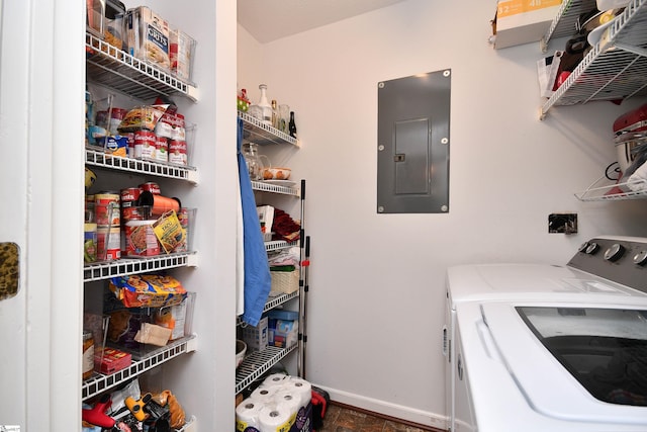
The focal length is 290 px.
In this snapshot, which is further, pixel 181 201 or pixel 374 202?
pixel 374 202

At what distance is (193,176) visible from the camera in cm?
119

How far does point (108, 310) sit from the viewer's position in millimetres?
1063

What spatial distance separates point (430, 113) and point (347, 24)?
0.87 meters

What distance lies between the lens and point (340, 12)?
1949 millimetres

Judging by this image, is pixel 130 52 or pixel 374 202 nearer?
pixel 130 52

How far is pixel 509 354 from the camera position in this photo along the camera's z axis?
21.6 inches

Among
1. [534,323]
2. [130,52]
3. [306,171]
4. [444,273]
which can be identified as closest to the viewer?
[534,323]

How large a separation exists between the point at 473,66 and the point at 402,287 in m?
1.40

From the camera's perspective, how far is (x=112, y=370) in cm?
93

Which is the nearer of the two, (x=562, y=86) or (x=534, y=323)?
(x=534, y=323)

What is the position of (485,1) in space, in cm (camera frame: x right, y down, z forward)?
(93, -123, 167)

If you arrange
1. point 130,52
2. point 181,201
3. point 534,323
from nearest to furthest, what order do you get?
point 534,323, point 130,52, point 181,201

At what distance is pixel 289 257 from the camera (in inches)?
76.5

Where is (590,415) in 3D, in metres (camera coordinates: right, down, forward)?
(0.36, 0.27, 0.39)

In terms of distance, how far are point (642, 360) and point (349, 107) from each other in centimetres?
183

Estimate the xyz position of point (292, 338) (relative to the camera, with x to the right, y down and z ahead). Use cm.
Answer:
(-21, 85, 201)

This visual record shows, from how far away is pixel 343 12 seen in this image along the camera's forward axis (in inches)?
76.7

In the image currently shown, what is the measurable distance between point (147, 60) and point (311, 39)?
1.42 m

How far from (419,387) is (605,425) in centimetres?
163

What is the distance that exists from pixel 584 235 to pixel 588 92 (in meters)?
0.70

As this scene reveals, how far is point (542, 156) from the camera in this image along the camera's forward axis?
1.57m

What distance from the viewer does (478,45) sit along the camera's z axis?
1697 millimetres
